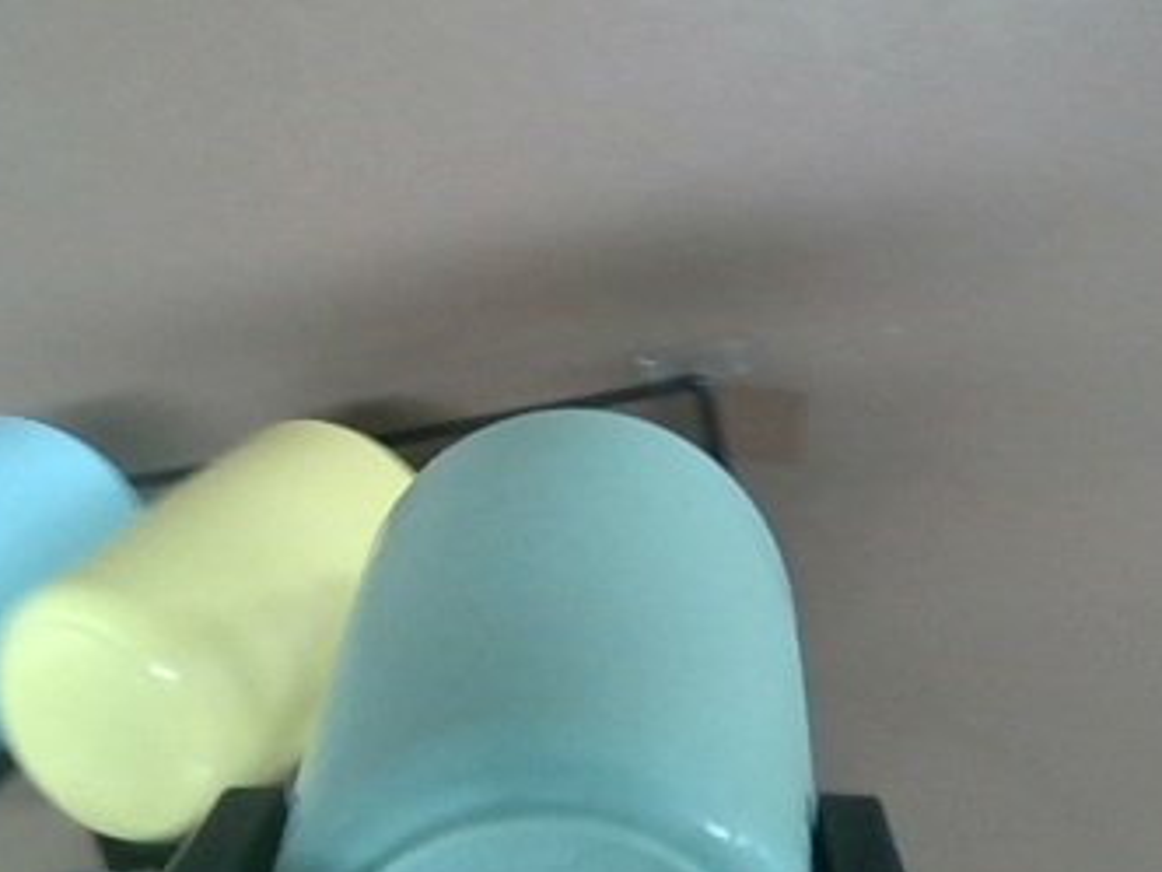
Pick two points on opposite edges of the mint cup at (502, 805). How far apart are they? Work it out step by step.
Physical span ≈ 5.4 cm
Endpoints: (292, 805), (817, 805)
Apparent span = 817 - 292 = 525 px
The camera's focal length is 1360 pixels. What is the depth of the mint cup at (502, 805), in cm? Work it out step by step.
Distance = focal length × physical span / apparent span = 1360 × 5.4 / 525 = 14.0 cm
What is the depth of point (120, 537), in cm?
28.6
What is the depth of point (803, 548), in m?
0.420
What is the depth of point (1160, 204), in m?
0.390
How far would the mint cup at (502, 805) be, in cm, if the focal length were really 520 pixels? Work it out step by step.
Distance = focal length × physical span / apparent span = 520 × 5.4 / 525 = 5.3 cm
